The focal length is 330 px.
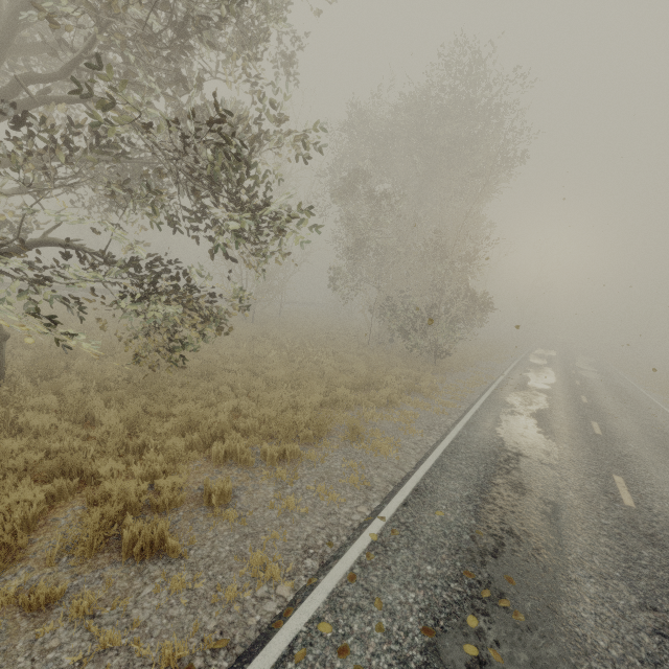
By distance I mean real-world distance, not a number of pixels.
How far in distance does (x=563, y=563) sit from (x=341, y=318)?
1365 inches

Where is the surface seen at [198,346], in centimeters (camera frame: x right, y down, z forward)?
(-341, 30, 837)

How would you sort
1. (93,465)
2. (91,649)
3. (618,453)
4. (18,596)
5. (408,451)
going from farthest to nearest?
(618,453), (408,451), (93,465), (18,596), (91,649)

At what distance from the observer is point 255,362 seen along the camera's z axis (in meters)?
13.9

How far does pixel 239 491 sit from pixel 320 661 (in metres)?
2.96

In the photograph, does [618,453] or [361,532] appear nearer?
[361,532]

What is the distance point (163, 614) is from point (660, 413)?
20610 mm

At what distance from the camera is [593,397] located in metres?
16.2

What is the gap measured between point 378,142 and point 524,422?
1720 centimetres

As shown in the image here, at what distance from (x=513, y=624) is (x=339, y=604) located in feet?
6.41

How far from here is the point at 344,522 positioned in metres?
5.29

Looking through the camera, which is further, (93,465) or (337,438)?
(337,438)

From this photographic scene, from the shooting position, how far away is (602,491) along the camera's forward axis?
7000 mm

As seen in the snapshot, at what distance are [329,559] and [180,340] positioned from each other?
626 centimetres

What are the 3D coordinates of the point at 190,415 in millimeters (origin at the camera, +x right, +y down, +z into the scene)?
(-3098, 1746, 7211)

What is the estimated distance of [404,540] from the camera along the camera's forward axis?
15.9 feet

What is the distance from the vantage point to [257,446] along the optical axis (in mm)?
7289

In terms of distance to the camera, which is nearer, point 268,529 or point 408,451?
point 268,529

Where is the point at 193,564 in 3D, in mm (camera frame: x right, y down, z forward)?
(-1744, 2859, 4148)

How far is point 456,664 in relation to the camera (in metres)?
3.23

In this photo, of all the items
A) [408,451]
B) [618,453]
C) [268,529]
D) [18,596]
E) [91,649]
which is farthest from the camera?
[618,453]

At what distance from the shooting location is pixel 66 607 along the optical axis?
3.43 m
